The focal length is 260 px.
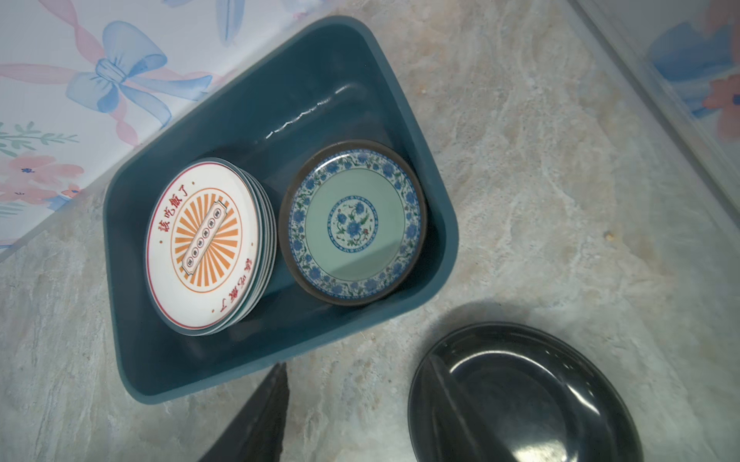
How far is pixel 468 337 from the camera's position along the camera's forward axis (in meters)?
0.213

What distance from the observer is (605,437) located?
181mm

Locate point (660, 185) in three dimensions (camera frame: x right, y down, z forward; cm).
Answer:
(23.7, -3.3, 20.0)

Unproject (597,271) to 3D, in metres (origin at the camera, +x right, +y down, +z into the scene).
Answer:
(0.197, 0.030, 0.208)

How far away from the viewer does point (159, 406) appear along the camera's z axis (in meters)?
0.335

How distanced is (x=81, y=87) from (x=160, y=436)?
0.434 meters

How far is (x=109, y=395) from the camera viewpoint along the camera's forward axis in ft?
1.202

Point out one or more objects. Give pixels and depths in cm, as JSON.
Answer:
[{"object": "black plate", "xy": [520, 400], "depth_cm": 20.5}, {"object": "teal flowered plate", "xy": [352, 223], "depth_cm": 26.2}]

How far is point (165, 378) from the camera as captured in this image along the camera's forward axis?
27.3 cm

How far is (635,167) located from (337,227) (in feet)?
0.829

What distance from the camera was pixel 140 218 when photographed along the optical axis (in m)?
0.334

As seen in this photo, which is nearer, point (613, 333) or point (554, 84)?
point (613, 333)

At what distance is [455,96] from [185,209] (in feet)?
1.085

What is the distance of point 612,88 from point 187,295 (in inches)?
17.92

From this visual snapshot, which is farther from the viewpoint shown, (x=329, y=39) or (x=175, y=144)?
(x=175, y=144)

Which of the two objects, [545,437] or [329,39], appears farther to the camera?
[329,39]

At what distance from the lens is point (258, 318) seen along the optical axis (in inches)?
11.75

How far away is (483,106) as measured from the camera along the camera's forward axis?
249 millimetres
